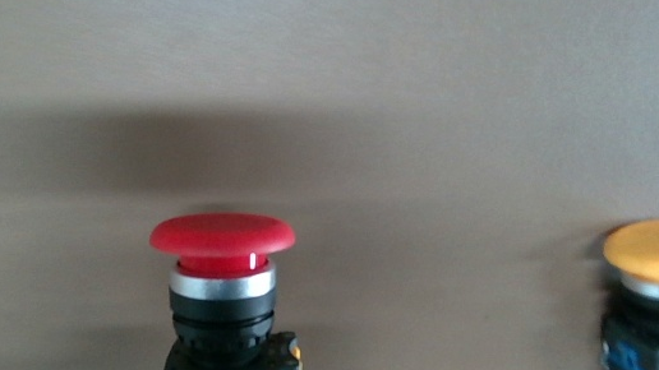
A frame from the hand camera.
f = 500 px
**What is the maximum extent of the red-capped button (centimeters)? Answer in JSON.**
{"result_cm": 4.1}

**What's the distance from my viewpoint to the red-capped button (centimeters)? Answer in JSON.**
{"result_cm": 13.4}

